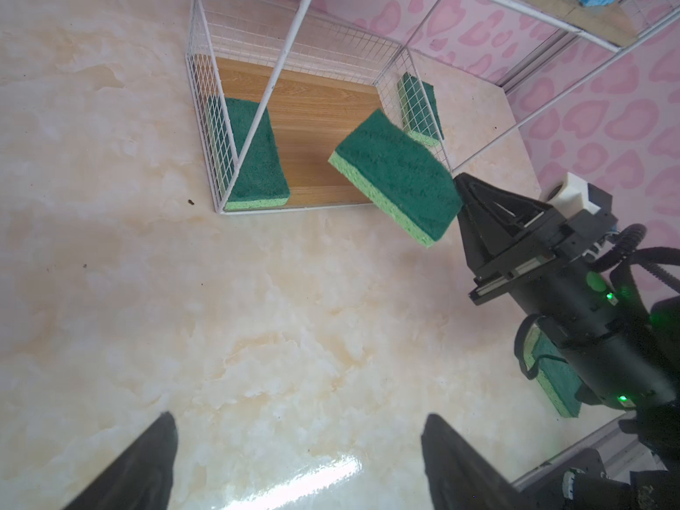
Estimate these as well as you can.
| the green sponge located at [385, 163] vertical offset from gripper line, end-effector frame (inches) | up 1.7 |
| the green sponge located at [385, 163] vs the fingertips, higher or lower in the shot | higher |
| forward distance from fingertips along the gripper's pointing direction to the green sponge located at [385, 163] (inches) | 7.9 |
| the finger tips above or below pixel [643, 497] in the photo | above |
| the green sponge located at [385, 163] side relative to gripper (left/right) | right |
